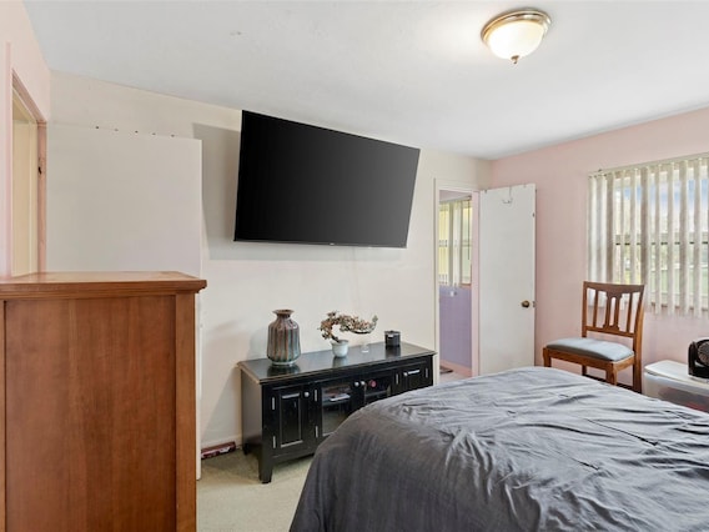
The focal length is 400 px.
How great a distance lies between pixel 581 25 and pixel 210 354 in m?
2.91

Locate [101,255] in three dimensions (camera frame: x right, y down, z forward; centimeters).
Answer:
(-145, -6, 232)

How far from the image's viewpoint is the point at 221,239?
2.92 m

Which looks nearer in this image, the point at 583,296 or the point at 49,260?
the point at 49,260

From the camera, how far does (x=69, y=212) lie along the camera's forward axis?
2.26 metres

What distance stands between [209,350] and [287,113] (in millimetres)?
1844

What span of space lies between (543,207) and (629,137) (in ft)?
3.03

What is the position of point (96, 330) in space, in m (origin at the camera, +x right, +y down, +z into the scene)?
(-0.61, 0.15, 0.96)

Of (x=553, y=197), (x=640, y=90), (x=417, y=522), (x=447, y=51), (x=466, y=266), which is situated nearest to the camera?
(x=417, y=522)

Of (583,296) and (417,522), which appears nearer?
(417,522)

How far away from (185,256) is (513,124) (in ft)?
8.94

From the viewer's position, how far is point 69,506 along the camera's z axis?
0.93 m

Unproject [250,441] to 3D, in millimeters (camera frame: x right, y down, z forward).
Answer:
(-727, 1227, 2816)

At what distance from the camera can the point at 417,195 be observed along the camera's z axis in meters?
3.94

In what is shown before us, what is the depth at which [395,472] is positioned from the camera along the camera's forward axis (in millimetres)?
1332

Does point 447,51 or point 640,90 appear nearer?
point 447,51

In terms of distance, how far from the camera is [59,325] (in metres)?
0.93

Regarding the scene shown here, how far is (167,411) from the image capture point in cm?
102

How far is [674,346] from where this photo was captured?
3.10 meters

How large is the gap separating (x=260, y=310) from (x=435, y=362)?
1.62 meters

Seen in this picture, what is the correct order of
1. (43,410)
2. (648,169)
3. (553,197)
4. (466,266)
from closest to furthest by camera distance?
(43,410) < (648,169) < (553,197) < (466,266)

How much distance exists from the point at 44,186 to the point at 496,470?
257 centimetres

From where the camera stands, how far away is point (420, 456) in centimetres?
132
